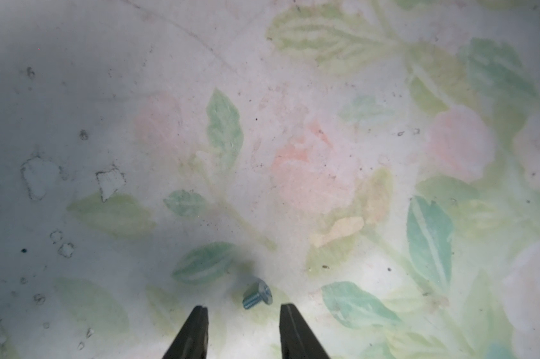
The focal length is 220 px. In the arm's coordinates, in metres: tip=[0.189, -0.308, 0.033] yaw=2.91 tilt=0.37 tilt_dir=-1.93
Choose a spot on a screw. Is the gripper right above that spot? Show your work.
Screw: at (263, 294)
Going straight down, the gripper lands at: (244, 277)
Gap right in the image ≈ 0.010 m
Gap up in the image ≈ -0.009 m
Image right, in the arm's axes = (cos(yaw), sin(yaw)) = (cos(2.91), sin(2.91)) = (-0.973, 0.230)
Image up, in the arm's axes = (-sin(yaw), cos(yaw)) = (-0.230, -0.973)
Move = gap right · image right + gap up · image up = 0.010 · (-0.973, 0.230) + (-0.009) · (-0.230, -0.973) = (-0.008, 0.011) m
New position = tip + move = (0.189, -0.308) + (-0.008, 0.011) = (0.181, -0.297) m
Length of the move = √((-0.008)² + 0.011²) = 0.014 m
Lined up (within 0.02 m)? 0.014 < 0.02, so yes
